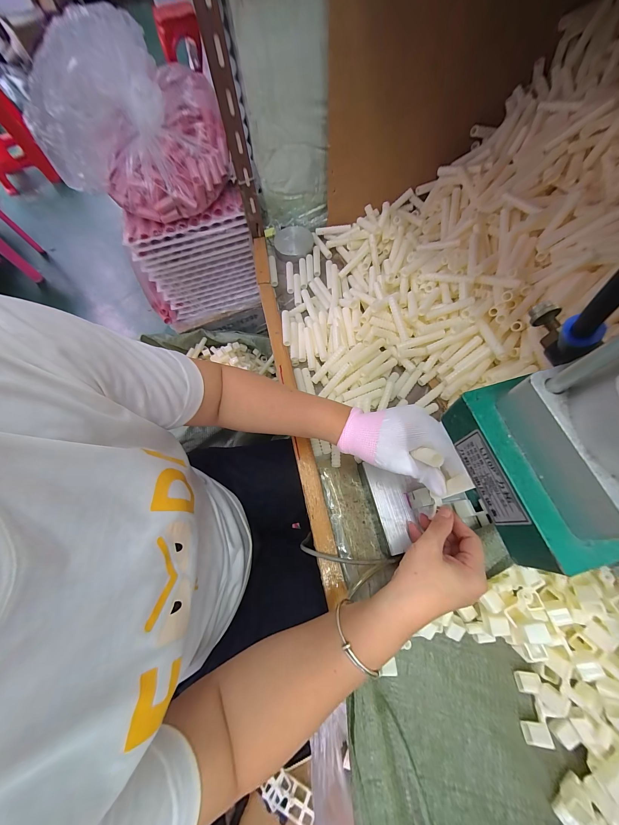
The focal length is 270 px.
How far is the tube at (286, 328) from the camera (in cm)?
51.2
